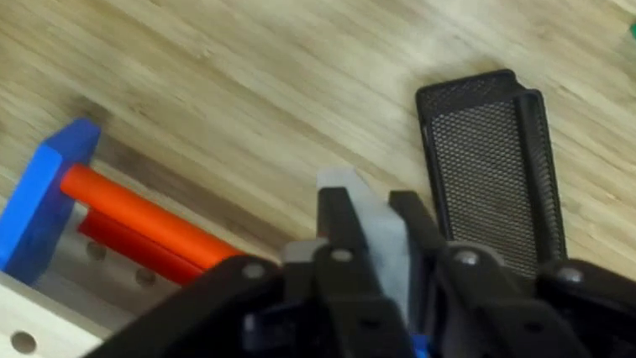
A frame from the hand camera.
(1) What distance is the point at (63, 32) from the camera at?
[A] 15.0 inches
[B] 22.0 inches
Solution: A
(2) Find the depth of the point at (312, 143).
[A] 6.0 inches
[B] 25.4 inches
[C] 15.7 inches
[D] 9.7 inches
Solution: C
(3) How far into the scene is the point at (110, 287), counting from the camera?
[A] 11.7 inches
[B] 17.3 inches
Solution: B
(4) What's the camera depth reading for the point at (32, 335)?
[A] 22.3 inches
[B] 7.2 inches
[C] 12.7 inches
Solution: C
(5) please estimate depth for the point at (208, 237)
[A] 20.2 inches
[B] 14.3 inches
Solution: B
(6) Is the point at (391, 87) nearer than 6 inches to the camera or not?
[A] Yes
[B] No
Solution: B
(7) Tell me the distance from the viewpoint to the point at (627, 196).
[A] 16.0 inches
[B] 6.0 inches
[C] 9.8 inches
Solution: A
